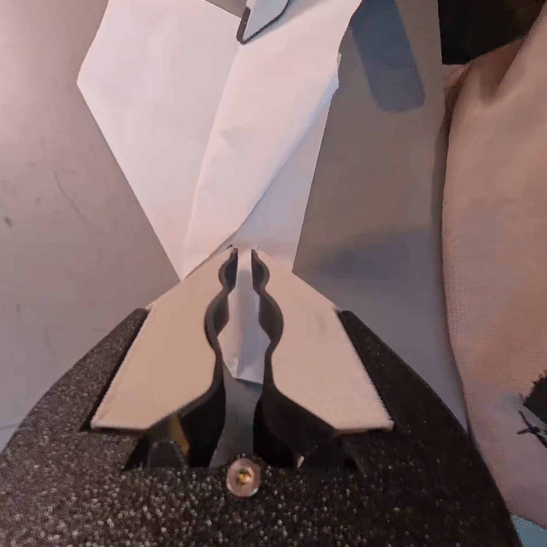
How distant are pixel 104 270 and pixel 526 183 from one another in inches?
9.32

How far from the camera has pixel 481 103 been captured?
0.734ft

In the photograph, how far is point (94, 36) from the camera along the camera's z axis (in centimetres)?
16.6

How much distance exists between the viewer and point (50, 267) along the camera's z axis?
13.7cm

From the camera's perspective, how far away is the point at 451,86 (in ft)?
0.859

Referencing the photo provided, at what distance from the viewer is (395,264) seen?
0.203m

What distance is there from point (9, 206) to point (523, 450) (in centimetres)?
29.3

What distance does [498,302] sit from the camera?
186 millimetres

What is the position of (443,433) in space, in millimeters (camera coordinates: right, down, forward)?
(35, 34, 65)

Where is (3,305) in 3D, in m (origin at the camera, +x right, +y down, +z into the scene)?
(-0.124, 0.015, 0.127)

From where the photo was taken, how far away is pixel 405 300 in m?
0.200

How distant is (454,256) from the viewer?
20.8 centimetres

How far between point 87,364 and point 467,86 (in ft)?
0.980

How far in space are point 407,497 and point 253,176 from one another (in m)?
0.163

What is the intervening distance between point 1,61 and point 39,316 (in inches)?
5.20

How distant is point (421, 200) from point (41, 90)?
23.6 centimetres

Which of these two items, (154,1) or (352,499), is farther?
(154,1)

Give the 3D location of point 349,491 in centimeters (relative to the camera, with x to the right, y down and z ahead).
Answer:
(1.2, 3.6, 5.0)

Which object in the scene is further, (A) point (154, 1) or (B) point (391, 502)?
(A) point (154, 1)

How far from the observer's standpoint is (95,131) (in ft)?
0.513
